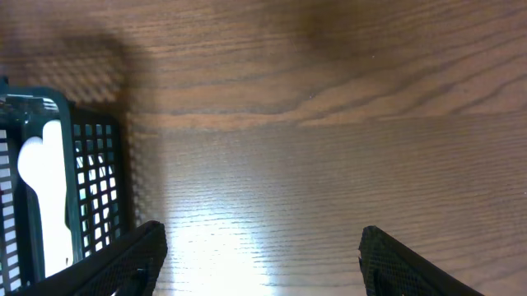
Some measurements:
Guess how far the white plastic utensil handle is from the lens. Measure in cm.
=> roughly 25.9 cm
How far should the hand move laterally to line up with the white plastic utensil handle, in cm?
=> left: 21.6 cm
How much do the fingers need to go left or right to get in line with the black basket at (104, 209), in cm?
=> left: 13.6 cm
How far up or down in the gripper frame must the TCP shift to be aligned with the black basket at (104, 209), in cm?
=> down: 7.3 cm
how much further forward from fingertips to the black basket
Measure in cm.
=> roughly 11.4 cm
